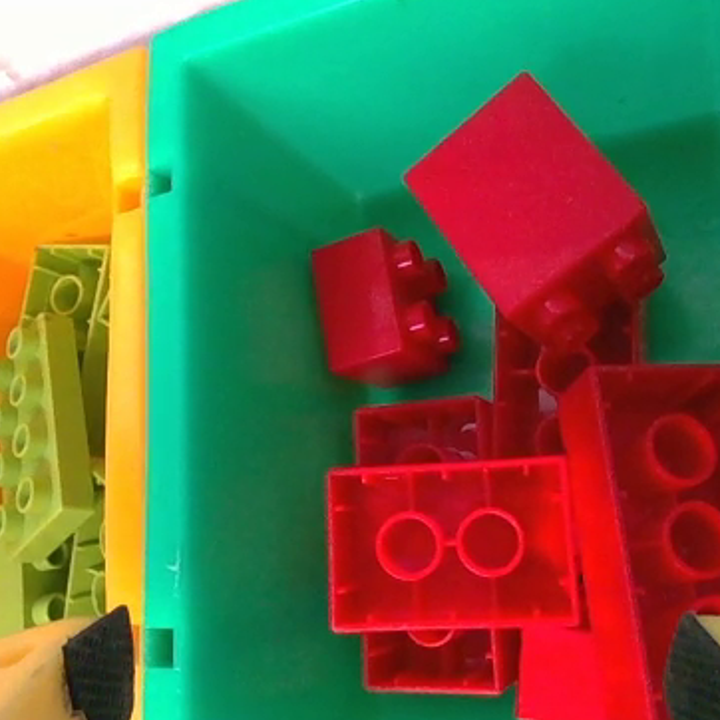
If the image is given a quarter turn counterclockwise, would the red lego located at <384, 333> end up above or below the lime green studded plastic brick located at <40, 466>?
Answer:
above
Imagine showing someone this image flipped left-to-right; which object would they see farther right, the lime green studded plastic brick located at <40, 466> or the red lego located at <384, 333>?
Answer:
the lime green studded plastic brick
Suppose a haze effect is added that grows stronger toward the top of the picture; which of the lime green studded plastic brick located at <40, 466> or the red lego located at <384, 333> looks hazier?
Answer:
the red lego
